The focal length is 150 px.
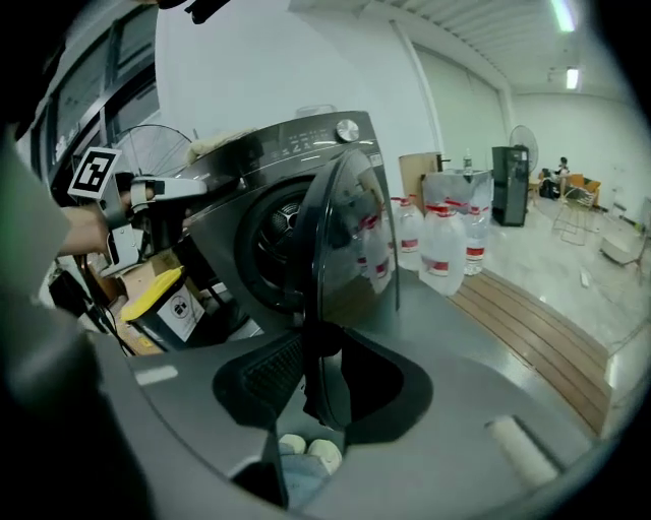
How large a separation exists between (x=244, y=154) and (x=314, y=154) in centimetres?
16.9

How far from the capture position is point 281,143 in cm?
31.0

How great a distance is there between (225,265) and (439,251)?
36.52 inches

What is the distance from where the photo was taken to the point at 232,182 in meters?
0.313

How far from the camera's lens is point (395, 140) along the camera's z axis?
1.101 m

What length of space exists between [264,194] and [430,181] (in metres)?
1.475

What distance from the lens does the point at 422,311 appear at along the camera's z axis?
67.2 cm

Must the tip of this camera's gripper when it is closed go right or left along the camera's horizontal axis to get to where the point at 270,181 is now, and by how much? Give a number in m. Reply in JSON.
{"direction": "left", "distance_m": 0.127}

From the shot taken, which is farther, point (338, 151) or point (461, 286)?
point (461, 286)

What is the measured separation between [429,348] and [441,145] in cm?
188.5

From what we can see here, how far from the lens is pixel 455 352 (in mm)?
446

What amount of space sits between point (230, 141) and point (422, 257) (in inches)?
38.88

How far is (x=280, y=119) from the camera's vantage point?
0.823 metres

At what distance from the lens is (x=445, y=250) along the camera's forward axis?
0.677 meters

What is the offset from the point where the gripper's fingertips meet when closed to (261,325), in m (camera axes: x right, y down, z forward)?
(-0.225, 0.200, 0.397)

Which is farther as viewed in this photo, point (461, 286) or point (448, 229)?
point (461, 286)

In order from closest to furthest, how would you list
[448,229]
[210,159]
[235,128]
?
[210,159] < [448,229] < [235,128]

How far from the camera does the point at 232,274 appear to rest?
0.401 meters

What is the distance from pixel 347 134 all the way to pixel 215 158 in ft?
1.085

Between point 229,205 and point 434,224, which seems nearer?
point 229,205

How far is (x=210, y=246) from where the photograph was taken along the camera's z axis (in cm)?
35.3

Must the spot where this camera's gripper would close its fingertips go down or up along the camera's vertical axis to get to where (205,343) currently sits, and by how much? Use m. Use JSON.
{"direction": "down", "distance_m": 0.456}

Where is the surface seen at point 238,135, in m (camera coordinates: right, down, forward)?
(-0.218, -0.298, 0.294)

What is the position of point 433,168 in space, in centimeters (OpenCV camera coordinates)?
(109.0, -88.8, 125.0)

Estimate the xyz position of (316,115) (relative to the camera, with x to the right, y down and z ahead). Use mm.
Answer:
(-24, -355, 308)

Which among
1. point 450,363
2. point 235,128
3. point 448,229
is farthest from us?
point 235,128

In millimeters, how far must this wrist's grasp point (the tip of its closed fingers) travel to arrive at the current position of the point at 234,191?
366
